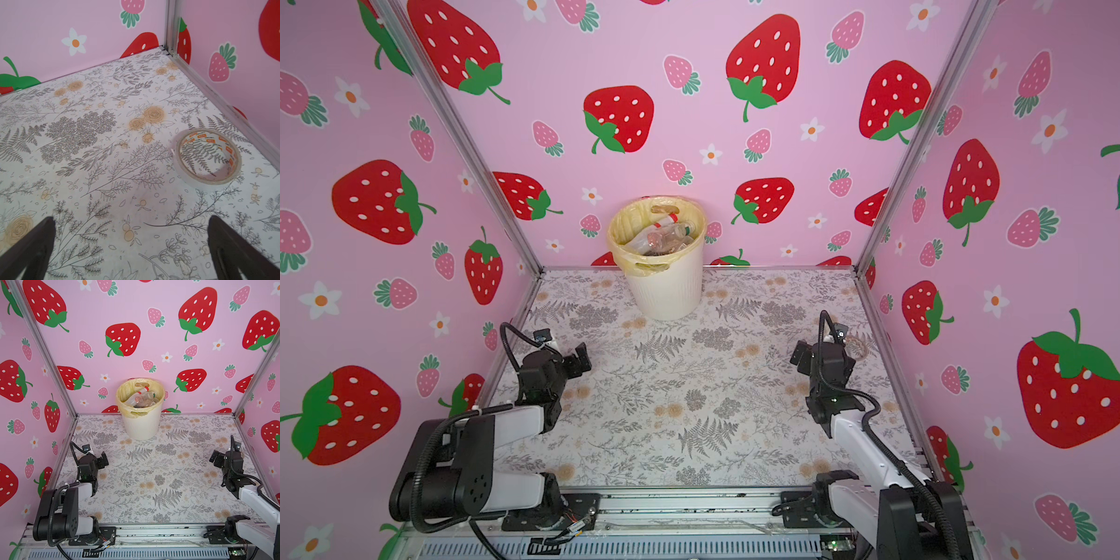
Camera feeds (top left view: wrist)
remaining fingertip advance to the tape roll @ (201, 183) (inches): 3.8
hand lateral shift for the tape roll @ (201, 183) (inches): right 3.7
